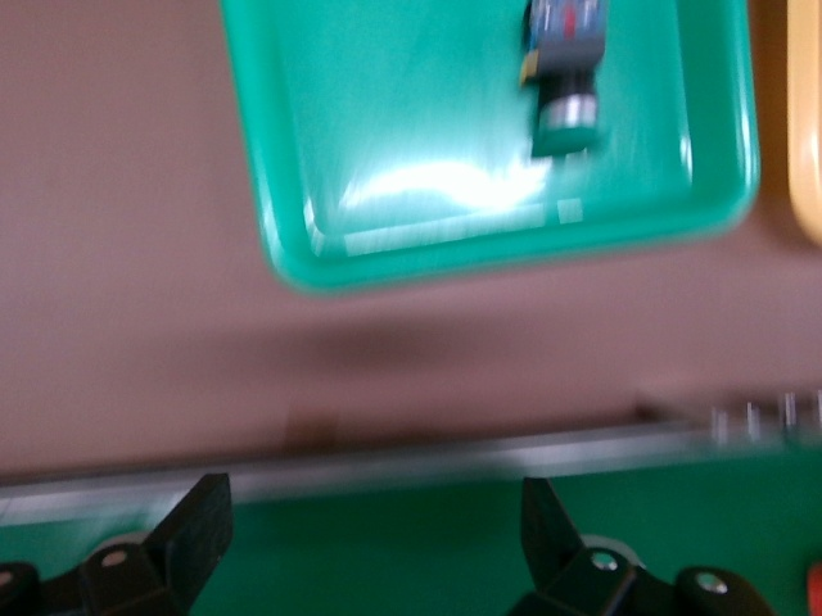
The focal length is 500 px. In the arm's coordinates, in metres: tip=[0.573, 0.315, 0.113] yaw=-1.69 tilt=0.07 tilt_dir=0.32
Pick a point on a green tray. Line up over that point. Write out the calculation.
Green tray: pixel (387, 109)
Going straight down, the gripper lands at: (399, 404)
Error right in the picture ≈ -0.004 m
Error up in the picture ≈ 0.162 m
Picture right, in the arm's axes = (cos(yaw), sin(yaw)) = (cos(-1.69), sin(-1.69)) = (-0.119, -0.993)
Picture up, in the arm's axes = (-sin(yaw), cos(yaw)) = (0.993, -0.119)
Move = error right · picture right + error up · picture up = -0.004 · (-0.119, -0.993) + 0.162 · (0.993, -0.119) = (0.161, -0.015) m
Goal = tip + move = (0.573, 0.315) + (0.161, -0.015) = (0.734, 0.300) m
Distance to move = √(0.161² + (-0.015)²) = 0.162 m
Lined up before the move (within 0.02 m)? 0.162 ≥ 0.02, so no
